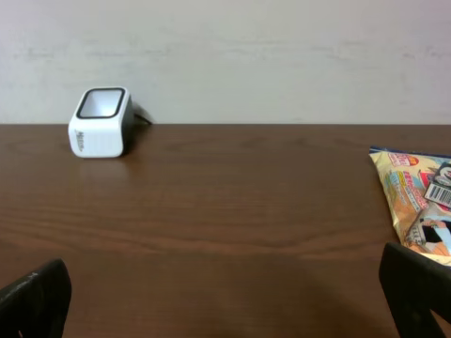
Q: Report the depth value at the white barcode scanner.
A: 48.6 cm
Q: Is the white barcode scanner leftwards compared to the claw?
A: yes
